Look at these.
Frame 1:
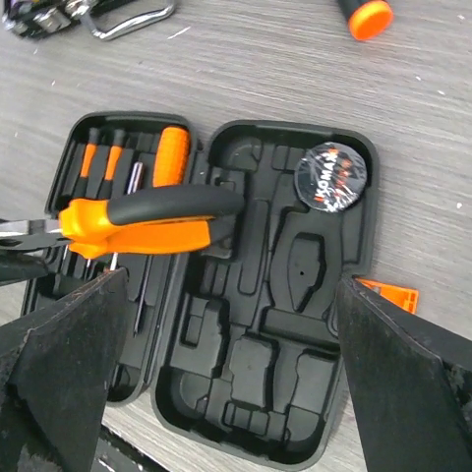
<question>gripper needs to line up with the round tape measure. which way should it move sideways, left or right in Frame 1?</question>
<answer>Right</answer>
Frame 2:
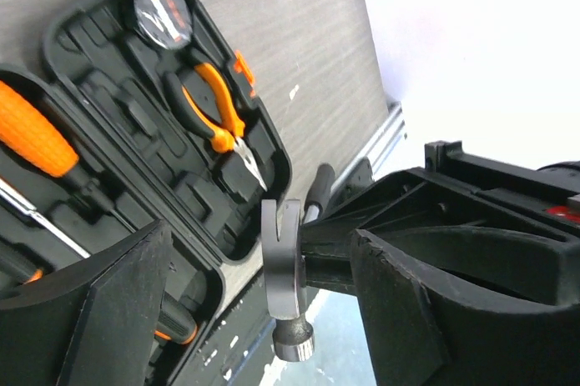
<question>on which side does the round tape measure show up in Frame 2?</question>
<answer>Left</answer>
